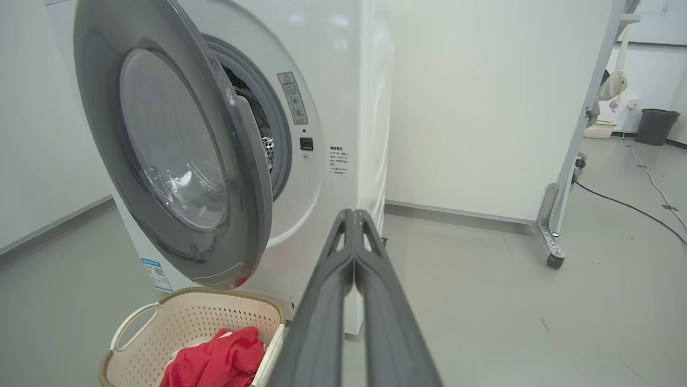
[request] How distant is the red clothes located at column 219, row 359 from the surface at column 412, row 71 (centimeters)?
[reply] 86.7 cm.
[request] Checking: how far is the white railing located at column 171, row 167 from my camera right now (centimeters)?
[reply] There isn't a white railing in this view.
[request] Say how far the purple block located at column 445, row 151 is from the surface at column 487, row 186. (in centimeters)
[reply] This image doesn't seem to have a purple block in it.
[request] Would you say the surface at column 624, row 219 sits under 50 cm away from the camera? (Y/N)
[reply] N.
[request] Where in the image do you see a white wall panel, and how far from the camera (in centimeters)?
[reply] column 482, row 107, 80.3 cm
[request] At which pixel can you see a washing machine, and how far away, in centimeters?
[reply] column 343, row 97, 35.9 cm
[request] Find a castor and give the pixel.
[reply] column 553, row 261
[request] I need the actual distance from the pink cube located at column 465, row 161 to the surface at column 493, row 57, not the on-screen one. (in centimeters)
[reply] I can't spot any pink cube.
